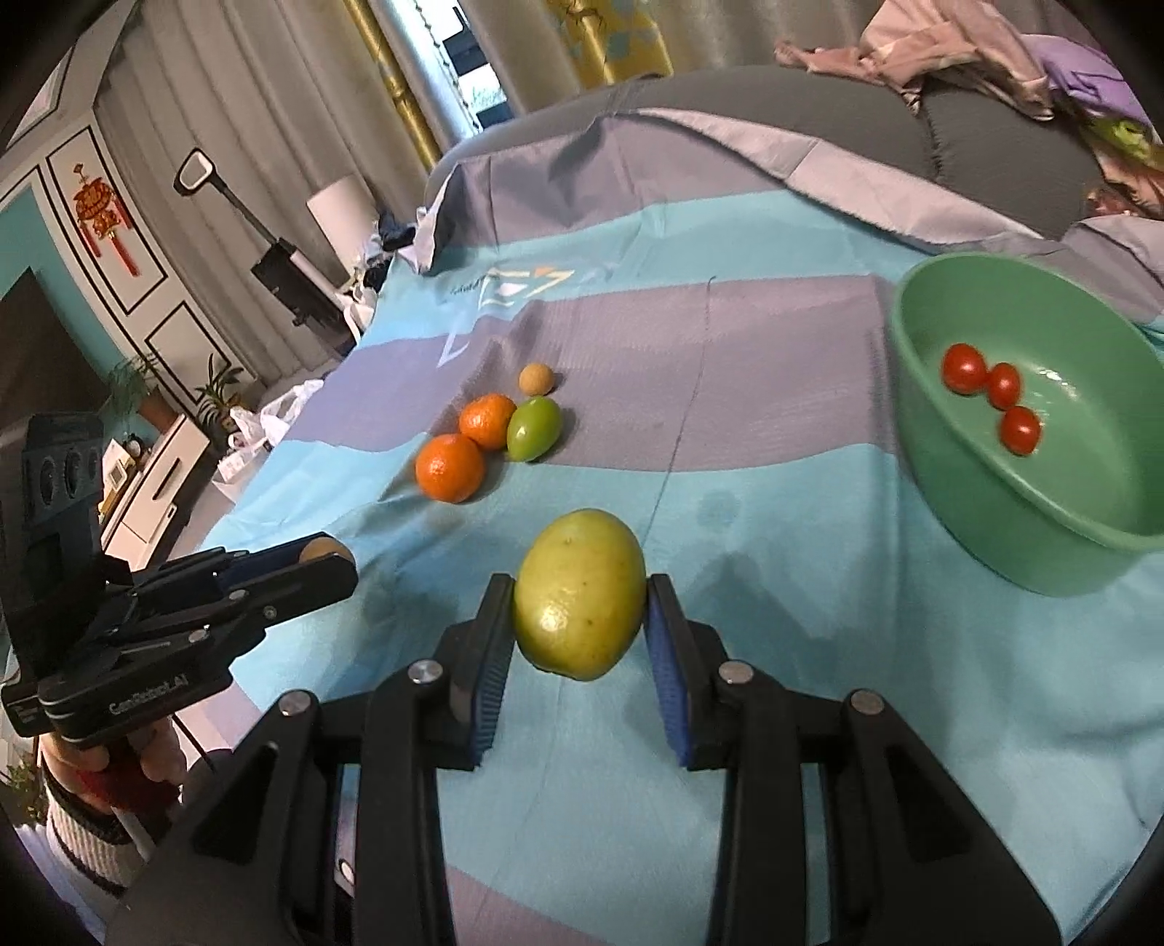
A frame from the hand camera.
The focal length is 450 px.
The real width of the yellow-green fruit at x=580, y=596 is roughly 3.3 cm.
Measured across, the green fruit at x=535, y=425 comes to 3.4 cm.
Comparing how far the yellow-green fruit at x=580, y=596 and the green fruit at x=535, y=425 are from the camera, the farther is the green fruit.
